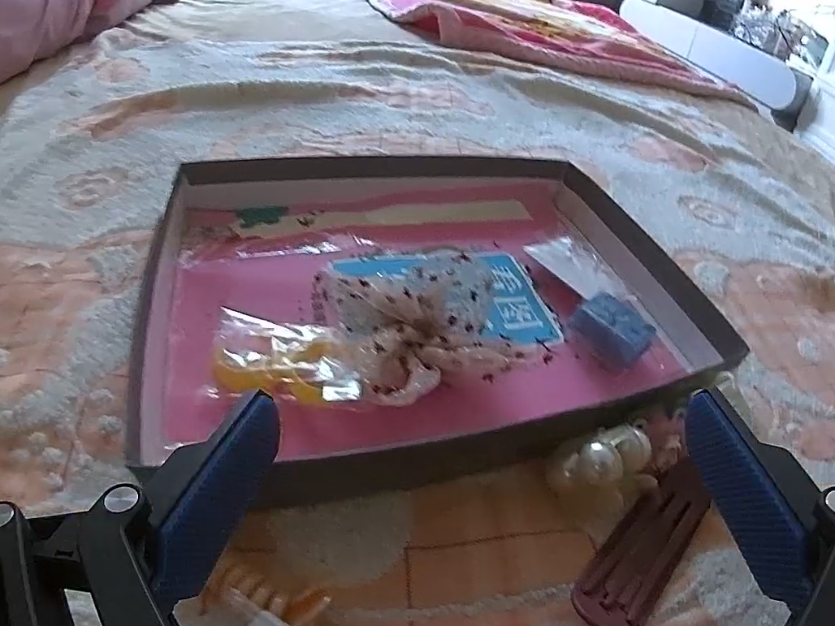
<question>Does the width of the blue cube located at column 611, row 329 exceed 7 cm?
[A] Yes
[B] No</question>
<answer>B</answer>
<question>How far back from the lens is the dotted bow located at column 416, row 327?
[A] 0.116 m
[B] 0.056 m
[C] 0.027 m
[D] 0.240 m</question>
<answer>D</answer>
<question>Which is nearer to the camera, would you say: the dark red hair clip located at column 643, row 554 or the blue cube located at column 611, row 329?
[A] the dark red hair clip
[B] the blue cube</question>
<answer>A</answer>
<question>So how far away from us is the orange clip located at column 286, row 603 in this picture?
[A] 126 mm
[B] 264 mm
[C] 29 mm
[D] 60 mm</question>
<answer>A</answer>
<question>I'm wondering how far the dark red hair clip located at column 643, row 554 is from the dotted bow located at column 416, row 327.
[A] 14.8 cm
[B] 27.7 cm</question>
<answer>A</answer>
